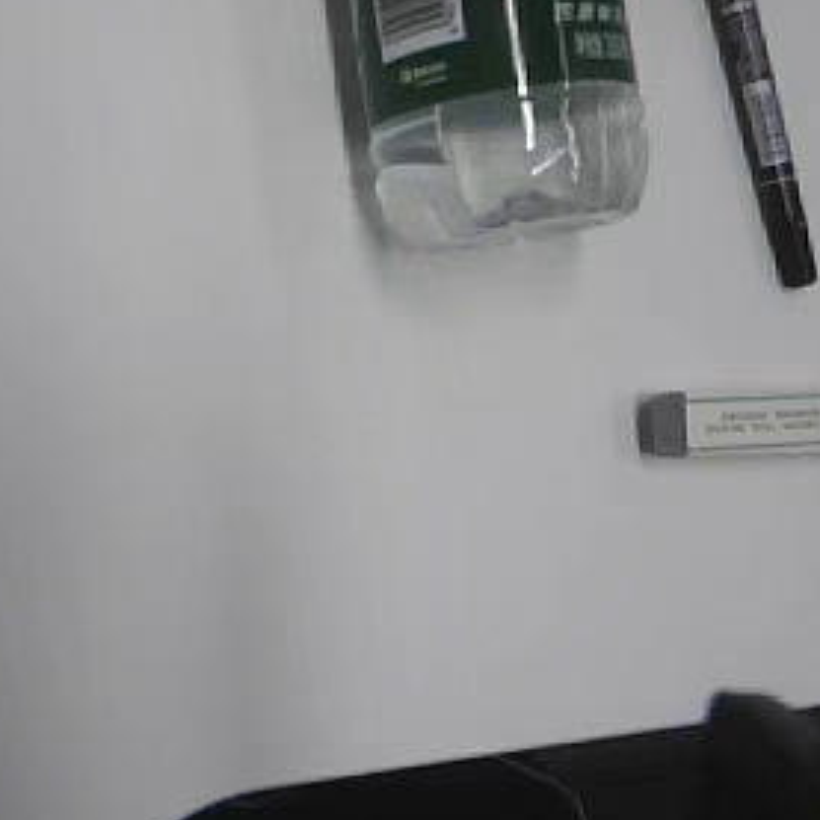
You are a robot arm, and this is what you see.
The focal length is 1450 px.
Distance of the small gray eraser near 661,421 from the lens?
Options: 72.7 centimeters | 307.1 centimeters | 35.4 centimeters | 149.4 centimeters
35.4 centimeters
